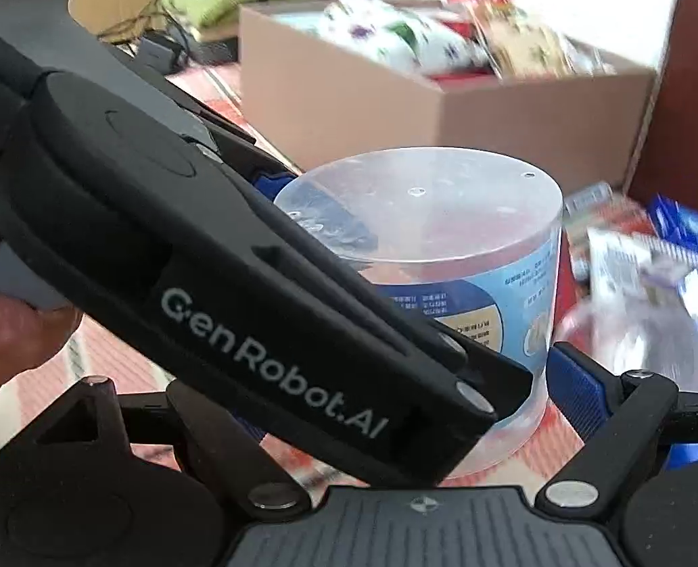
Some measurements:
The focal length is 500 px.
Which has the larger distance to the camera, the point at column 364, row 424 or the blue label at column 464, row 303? My answer is the blue label at column 464, row 303.
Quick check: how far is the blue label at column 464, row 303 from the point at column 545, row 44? Just about 362 millimeters.
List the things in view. Black grippers, clear plastic tub, cardboard box, packets, patterned cloth, part of a hand
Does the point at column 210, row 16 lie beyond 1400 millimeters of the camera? No
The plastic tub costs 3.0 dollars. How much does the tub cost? The tub costs 3.0 dollars.
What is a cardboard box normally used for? It is normally used for storing or carrying things.
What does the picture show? Black grippers are around a clear plastic tub with a blue label on a patterned cloth, with an open cardboard box behind it.
